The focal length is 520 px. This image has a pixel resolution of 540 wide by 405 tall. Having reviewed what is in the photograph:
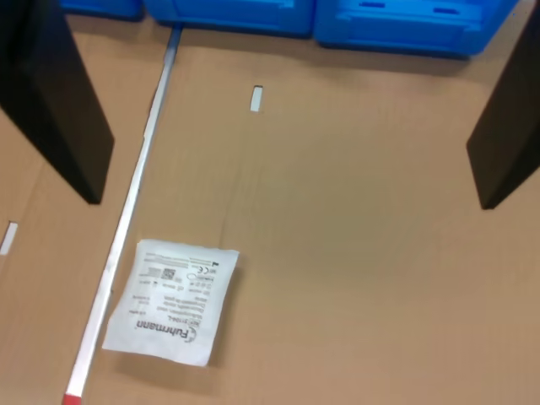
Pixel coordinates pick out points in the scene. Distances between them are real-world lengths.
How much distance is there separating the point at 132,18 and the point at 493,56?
1.101 feet

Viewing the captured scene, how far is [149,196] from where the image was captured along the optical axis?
0.422 metres

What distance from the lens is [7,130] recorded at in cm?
44.8

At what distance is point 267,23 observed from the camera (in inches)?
18.33

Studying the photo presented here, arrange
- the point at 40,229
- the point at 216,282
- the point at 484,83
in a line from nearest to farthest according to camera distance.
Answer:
the point at 216,282 → the point at 40,229 → the point at 484,83

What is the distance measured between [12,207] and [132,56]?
0.170 metres

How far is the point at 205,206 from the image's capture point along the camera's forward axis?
0.419 m

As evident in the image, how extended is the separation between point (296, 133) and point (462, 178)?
5.58 inches

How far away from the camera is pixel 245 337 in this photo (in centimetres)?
37.6

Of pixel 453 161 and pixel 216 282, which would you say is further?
pixel 453 161

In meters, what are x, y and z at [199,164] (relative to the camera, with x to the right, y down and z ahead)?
(-0.061, -0.031, 0.434)

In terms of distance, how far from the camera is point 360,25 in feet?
1.444

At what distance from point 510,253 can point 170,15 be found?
1.142 feet

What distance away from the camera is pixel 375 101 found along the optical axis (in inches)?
18.10

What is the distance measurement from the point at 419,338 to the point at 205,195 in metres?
0.196

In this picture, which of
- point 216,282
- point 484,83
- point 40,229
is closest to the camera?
point 216,282

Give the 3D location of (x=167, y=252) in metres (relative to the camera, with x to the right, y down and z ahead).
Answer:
(-0.075, 0.037, 0.374)

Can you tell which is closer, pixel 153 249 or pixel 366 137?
pixel 153 249

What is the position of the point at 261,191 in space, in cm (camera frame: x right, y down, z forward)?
(-0.9, -0.8, 42.4)

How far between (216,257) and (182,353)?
2.77 inches

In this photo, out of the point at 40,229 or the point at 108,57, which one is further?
the point at 108,57

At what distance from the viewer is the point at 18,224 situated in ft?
1.354

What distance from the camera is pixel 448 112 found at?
455 millimetres
